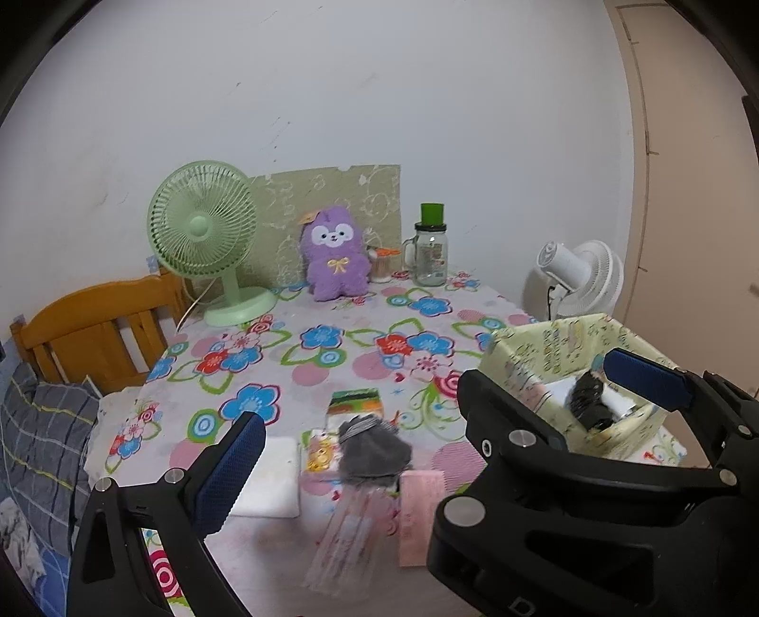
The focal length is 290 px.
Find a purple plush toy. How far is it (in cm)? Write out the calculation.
Location: (333, 251)
Endpoints: (305, 259), (363, 247)
Apparent size = sqrt((363 - 305)^2 + (259 - 247)^2) = 59 px
Physical size: about 13.0 cm
Distance from the camera = focal length * physical size / apparent size = 290 * 13.0 / 59 = 63.9 cm
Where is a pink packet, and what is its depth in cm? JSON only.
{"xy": [422, 489], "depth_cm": 22.5}
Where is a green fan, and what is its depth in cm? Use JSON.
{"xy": [201, 215], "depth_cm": 38.4}
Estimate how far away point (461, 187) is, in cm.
70.4
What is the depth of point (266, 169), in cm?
56.9
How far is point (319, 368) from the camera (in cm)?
40.2
